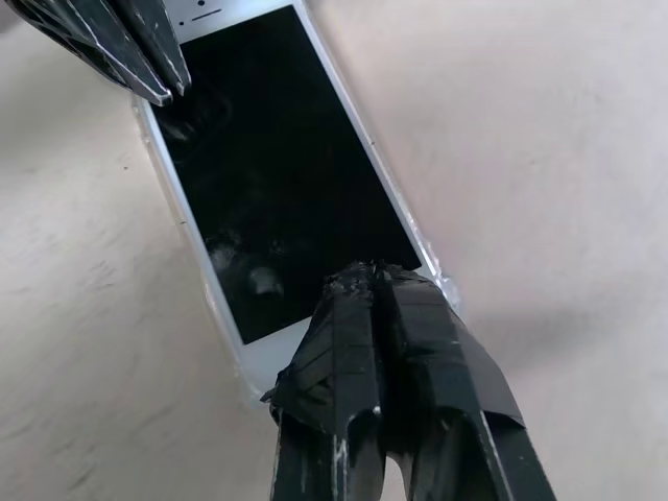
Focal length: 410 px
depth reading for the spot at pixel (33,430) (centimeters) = 9
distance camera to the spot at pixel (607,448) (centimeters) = 9
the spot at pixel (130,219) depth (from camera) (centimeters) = 11
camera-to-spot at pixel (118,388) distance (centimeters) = 10
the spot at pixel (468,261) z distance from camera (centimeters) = 10
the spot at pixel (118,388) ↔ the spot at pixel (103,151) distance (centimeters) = 6
